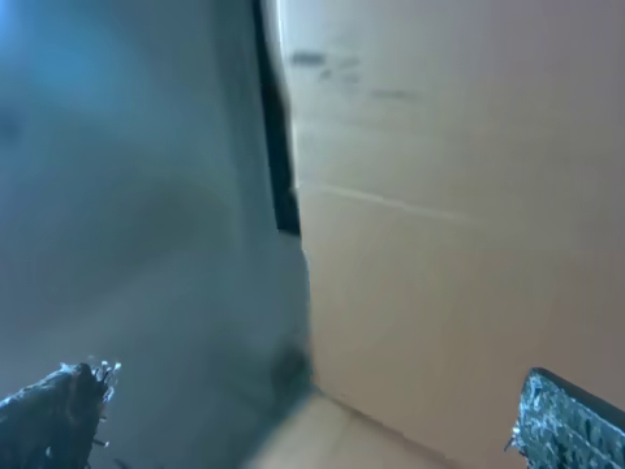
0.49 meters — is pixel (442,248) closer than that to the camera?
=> no
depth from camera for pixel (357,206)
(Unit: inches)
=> The camera is separated from pixel (357,206) by 30.4 inches.
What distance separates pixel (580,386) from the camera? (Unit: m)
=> Measured from the camera, pixel (580,386) is 0.690 meters away.
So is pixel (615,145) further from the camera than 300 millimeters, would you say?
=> yes
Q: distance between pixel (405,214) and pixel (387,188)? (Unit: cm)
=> The vector from pixel (405,214) to pixel (387,188) has a length of 5.5 centimeters.
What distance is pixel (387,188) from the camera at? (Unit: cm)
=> From the viewpoint of this photo, pixel (387,188) is 72.1 centimeters away.
